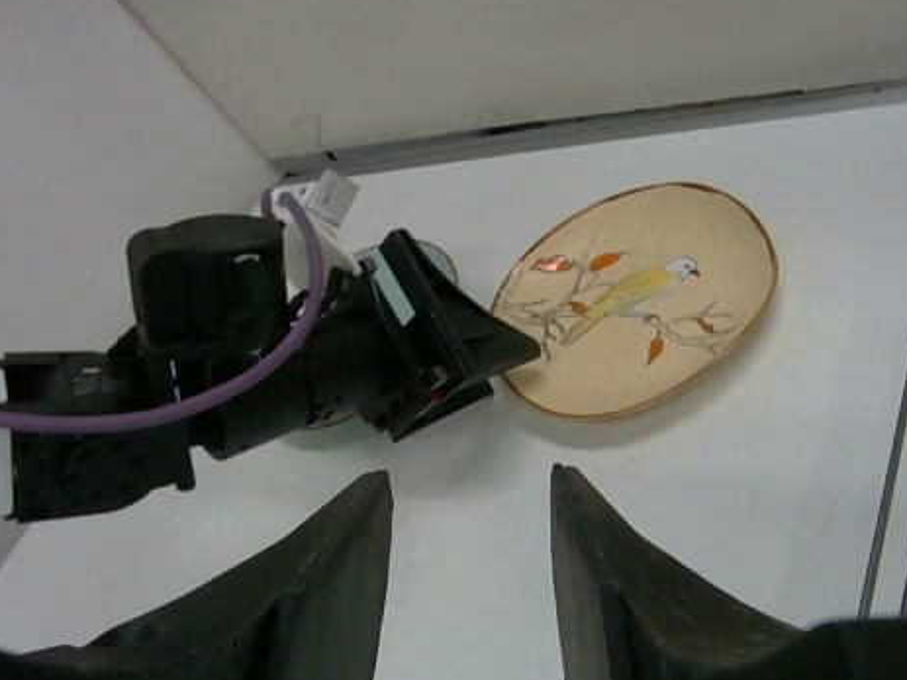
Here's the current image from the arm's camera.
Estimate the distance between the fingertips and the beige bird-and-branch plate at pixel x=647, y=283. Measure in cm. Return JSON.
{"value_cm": 40.3}
